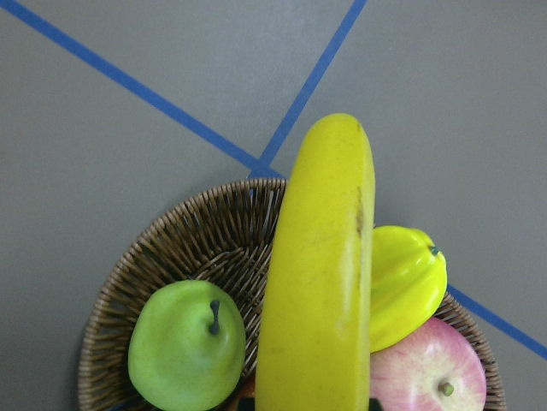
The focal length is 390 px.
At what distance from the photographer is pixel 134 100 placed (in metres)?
0.30

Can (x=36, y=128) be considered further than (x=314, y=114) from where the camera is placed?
No

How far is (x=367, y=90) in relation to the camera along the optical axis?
356 millimetres

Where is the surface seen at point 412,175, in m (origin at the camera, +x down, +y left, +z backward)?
(-0.025, -0.124, -0.354)

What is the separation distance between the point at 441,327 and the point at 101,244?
238 millimetres

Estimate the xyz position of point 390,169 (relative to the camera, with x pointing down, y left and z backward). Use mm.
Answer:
(-30, -103, -349)

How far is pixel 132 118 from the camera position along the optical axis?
297mm

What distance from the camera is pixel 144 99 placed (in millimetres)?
302

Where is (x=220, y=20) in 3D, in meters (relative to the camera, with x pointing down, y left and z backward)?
(-0.153, 0.044, -0.329)

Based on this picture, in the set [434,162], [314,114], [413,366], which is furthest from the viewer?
[434,162]

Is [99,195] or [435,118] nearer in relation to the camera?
[99,195]

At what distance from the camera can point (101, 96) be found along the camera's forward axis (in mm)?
293

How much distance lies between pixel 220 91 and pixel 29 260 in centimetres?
18.5

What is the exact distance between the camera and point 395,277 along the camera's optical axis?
237 mm

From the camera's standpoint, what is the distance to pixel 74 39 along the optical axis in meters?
0.29

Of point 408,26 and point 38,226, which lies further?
point 408,26

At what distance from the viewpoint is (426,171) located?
1.177 feet

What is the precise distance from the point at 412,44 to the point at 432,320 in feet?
0.85

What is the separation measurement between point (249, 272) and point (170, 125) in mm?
128

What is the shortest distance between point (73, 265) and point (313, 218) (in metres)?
0.21

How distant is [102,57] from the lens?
0.979 ft

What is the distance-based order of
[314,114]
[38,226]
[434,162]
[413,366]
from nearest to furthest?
[413,366] → [38,226] → [314,114] → [434,162]

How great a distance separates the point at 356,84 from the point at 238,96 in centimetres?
11.0
